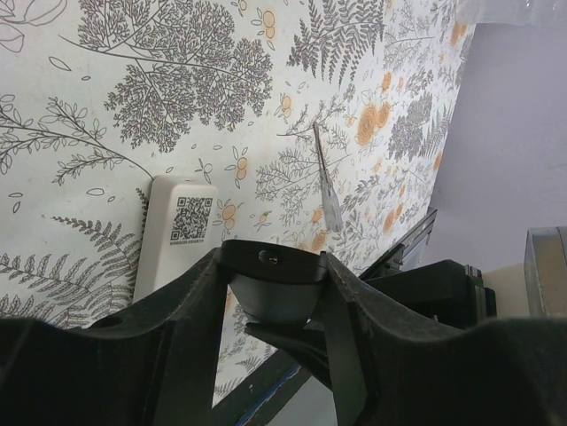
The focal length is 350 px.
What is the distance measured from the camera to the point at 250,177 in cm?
26.2

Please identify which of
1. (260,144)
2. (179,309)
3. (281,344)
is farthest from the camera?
(260,144)

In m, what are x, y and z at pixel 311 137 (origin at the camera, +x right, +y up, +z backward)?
(0.031, 0.070, -0.308)

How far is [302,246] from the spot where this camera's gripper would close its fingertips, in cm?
21.3

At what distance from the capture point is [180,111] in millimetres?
196

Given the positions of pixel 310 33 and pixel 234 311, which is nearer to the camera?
pixel 310 33

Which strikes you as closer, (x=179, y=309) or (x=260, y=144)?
(x=179, y=309)

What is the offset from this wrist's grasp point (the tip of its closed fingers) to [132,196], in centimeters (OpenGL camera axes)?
(-7.8, 2.9, -4.1)

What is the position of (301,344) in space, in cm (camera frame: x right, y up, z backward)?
(1.4, -7.3, -19.8)

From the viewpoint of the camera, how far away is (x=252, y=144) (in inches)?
9.92

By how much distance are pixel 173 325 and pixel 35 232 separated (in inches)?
4.88

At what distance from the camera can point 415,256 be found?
0.798m

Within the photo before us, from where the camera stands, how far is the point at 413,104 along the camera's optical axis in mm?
480

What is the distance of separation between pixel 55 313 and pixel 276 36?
0.215 metres

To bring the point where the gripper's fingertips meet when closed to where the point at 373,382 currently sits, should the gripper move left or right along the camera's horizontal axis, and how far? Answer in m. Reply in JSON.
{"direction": "right", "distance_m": 0.020}

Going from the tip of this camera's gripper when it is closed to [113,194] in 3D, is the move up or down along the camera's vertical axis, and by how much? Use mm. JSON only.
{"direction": "up", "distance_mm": 29}

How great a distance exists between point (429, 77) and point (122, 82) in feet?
1.510

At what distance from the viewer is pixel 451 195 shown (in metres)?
0.760

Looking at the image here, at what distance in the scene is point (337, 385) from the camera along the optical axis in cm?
10.5

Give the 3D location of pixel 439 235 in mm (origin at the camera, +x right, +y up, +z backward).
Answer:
(382, -45, -809)

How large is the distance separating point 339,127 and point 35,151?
262mm

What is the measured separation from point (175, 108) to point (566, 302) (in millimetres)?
197

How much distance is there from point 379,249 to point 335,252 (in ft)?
0.563

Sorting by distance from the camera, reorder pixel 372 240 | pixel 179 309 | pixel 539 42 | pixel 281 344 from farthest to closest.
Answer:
pixel 539 42, pixel 372 240, pixel 281 344, pixel 179 309

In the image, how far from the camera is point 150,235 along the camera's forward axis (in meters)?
0.196

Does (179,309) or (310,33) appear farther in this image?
(310,33)

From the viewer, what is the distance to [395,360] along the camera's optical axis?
0.055 meters
